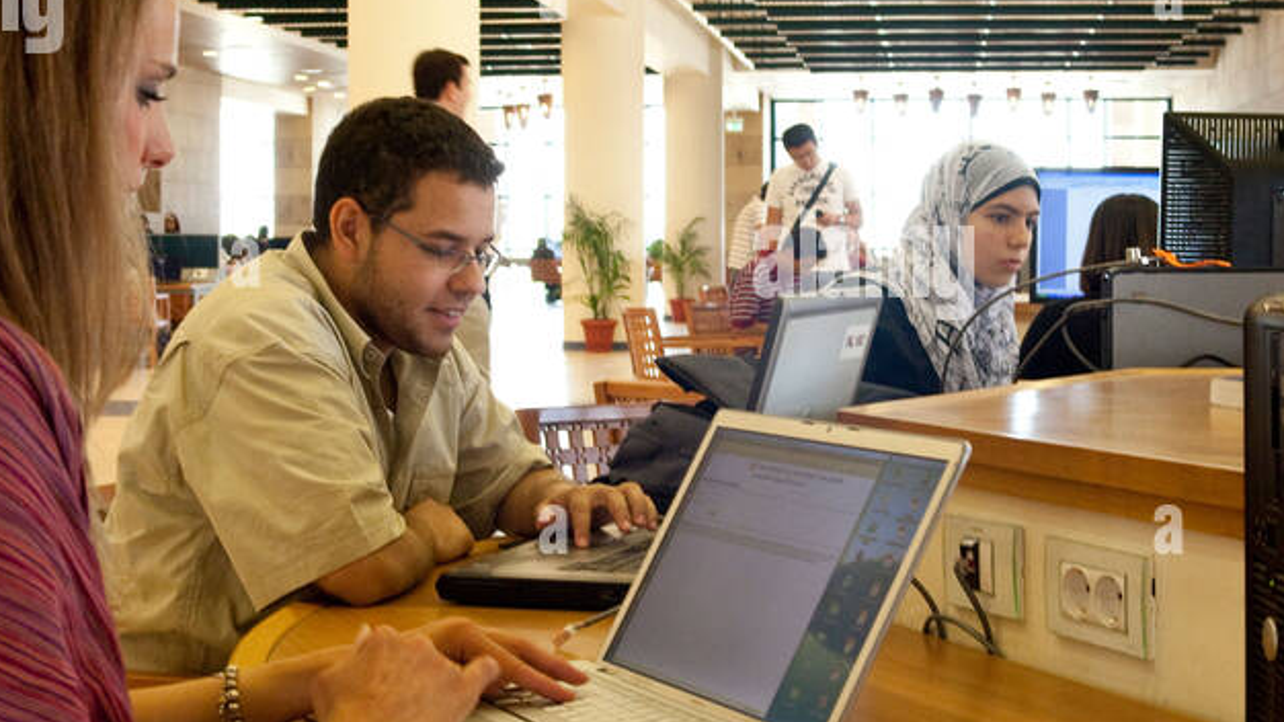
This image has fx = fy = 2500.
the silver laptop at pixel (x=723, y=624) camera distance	6.1 feet
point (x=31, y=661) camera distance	4.6 feet
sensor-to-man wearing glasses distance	7.8 feet
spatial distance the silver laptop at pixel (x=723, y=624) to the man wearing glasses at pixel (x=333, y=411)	2.2 feet
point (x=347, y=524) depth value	7.5 feet
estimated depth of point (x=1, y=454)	4.7 feet
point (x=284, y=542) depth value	7.5 feet
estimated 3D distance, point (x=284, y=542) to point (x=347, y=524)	0.2 feet
